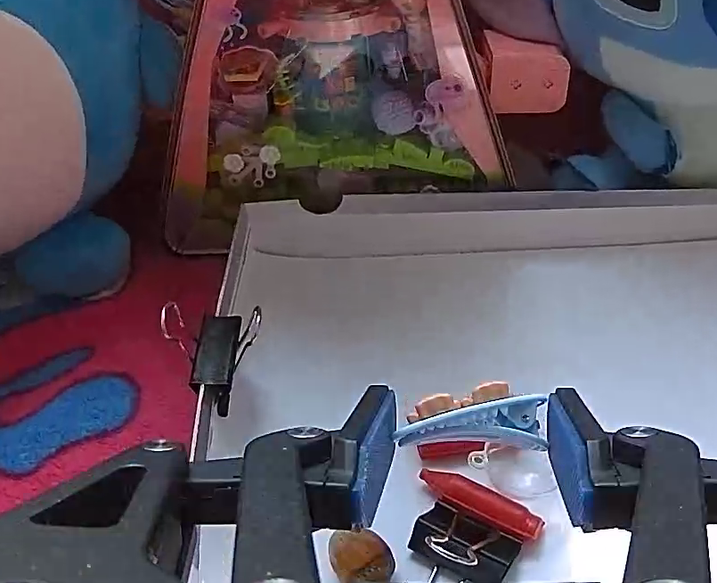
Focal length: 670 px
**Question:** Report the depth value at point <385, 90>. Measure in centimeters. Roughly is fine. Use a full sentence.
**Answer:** The camera is separated from point <385, 90> by 29 cm.

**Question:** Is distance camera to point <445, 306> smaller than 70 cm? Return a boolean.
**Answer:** True

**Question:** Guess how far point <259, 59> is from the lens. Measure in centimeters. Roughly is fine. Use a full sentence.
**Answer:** From the lens, point <259, 59> is about 28 cm away.

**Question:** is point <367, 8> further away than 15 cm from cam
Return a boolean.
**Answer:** True

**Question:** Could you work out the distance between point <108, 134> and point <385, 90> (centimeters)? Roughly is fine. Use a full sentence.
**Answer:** Point <385, 90> lies at a distance from point <108, 134> of about 13 cm.

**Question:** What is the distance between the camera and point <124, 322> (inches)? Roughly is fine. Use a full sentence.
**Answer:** The range from the camera to point <124, 322> is 12 in.

